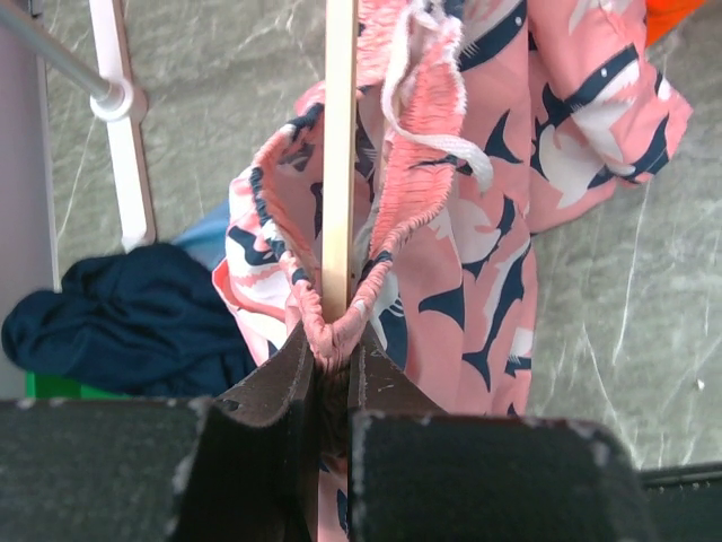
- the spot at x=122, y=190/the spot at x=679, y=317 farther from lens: spot at x=122, y=190
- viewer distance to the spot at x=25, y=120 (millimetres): 550
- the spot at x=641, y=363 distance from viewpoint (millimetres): 438
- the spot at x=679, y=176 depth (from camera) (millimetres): 453
